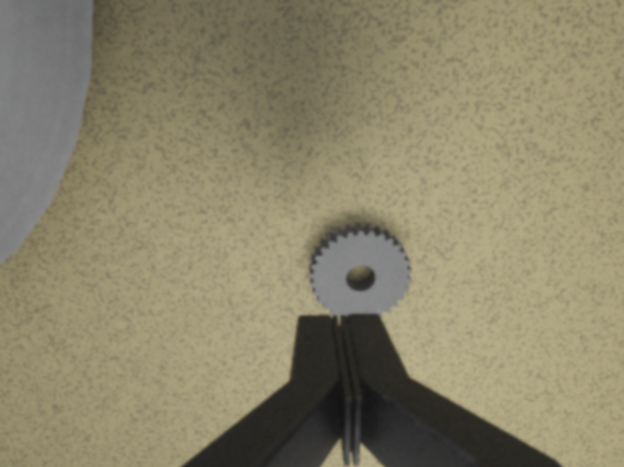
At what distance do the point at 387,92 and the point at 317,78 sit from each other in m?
0.025

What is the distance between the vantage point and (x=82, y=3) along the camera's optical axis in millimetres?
120

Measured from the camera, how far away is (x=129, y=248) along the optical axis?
172 millimetres

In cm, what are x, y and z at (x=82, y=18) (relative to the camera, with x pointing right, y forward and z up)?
(-6.5, 12.2, 6.1)

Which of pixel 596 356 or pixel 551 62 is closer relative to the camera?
pixel 551 62

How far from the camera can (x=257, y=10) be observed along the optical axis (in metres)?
0.142

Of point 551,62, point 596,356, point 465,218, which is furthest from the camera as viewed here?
point 596,356

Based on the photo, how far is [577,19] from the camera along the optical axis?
0.146m

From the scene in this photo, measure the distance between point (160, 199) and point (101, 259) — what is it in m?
0.037

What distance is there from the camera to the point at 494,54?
0.490 feet

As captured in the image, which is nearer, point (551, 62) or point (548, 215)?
point (551, 62)

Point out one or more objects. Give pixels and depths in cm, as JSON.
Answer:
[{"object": "gear", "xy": [355, 252], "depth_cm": 16.5}]

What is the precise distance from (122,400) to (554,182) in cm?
20.4

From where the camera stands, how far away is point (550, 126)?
0.522ft

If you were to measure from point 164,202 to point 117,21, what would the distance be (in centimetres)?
6.3

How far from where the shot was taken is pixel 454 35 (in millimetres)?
147

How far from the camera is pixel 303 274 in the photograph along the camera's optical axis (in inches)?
7.02

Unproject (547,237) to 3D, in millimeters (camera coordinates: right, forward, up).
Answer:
(91, 175, -2)
